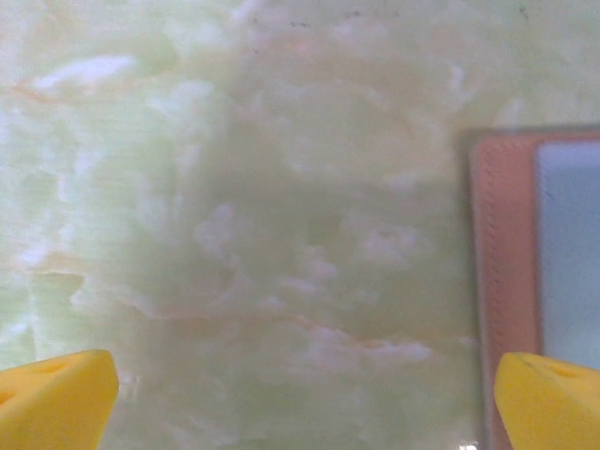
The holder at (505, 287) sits 0.106 metres from the camera.
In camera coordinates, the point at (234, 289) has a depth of 0.111 metres.
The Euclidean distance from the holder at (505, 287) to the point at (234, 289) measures 0.076 metres.
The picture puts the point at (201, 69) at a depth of 0.114 metres.
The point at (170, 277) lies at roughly 0.111 metres from the camera.
